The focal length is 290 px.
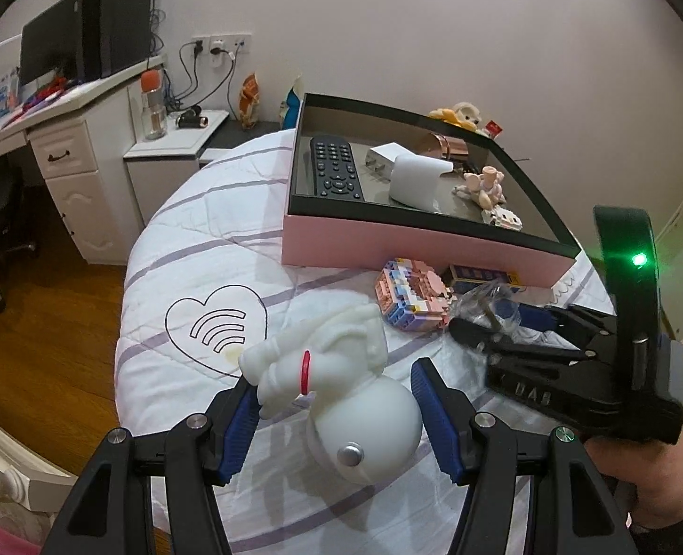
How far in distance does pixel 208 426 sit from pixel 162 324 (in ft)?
0.371

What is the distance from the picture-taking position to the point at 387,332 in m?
0.186

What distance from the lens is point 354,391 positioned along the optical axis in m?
0.086

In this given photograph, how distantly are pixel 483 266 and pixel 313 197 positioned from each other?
151 millimetres

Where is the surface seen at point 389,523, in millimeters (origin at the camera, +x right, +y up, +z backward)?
(26, -128, -109)

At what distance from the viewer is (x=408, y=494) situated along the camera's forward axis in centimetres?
12.2

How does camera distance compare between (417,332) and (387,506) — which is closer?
(387,506)

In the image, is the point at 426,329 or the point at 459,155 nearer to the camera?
the point at 426,329

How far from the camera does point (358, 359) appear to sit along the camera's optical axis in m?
0.087

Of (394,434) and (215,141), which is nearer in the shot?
(394,434)

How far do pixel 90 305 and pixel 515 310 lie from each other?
4.269 ft

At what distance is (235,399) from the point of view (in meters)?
0.083

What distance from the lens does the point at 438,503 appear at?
0.390ft

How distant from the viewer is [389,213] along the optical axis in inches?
7.12

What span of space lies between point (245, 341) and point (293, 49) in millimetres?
1144

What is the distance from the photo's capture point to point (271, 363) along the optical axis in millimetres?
85

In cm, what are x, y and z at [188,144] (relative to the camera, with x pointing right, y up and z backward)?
(-50.8, 45.1, -80.4)

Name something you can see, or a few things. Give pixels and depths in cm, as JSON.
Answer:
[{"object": "bed", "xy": [179, 243], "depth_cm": 19.5}]
